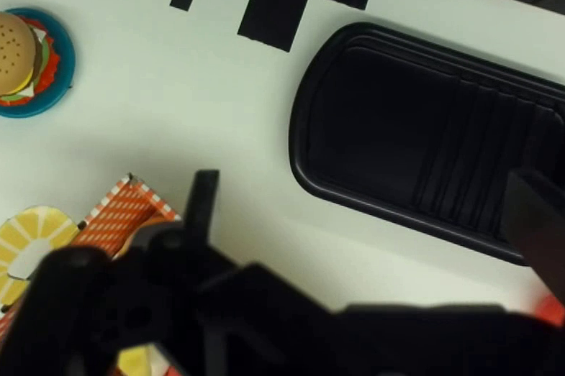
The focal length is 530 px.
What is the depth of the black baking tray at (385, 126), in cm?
44.4
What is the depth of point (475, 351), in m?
0.086
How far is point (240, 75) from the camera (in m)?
0.478
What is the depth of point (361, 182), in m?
0.466
